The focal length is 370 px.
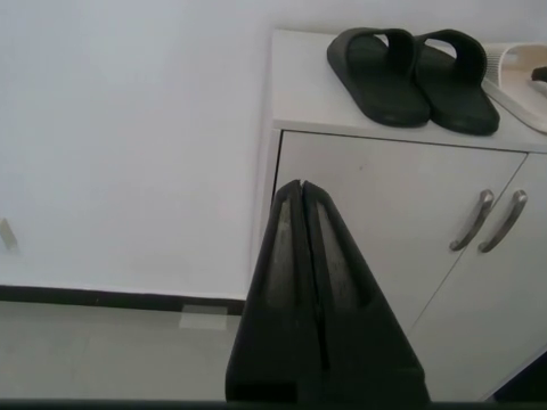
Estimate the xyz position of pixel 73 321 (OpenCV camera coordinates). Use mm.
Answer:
(-571, 333, 1032)

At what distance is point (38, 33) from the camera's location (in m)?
0.602

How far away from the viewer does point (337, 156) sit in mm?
382

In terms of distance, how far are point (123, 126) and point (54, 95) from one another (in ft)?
0.423

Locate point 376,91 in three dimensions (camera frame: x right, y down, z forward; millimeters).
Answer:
(111, -122, 401)

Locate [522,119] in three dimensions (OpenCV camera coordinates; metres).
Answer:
(0.285, -0.099, 0.423)

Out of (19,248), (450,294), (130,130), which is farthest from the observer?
(19,248)

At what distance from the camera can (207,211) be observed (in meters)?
0.850

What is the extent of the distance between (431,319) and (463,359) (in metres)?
0.192

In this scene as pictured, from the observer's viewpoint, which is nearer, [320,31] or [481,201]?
[481,201]

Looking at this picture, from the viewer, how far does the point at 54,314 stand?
1.037 m

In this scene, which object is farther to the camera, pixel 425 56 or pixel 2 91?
pixel 2 91

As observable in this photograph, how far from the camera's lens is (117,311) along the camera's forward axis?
3.512 feet

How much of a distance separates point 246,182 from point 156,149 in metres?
0.197

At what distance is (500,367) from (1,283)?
125.5 centimetres

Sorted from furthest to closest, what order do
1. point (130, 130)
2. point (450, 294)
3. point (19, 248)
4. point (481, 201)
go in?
point (19, 248) → point (130, 130) → point (450, 294) → point (481, 201)

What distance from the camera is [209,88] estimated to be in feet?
2.184

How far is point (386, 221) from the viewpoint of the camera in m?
0.453

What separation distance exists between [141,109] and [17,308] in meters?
0.764

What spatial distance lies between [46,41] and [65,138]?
18.4 centimetres

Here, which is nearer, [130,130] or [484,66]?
[484,66]

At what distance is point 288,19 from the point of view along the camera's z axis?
23.81 inches

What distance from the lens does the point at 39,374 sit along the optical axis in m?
0.933
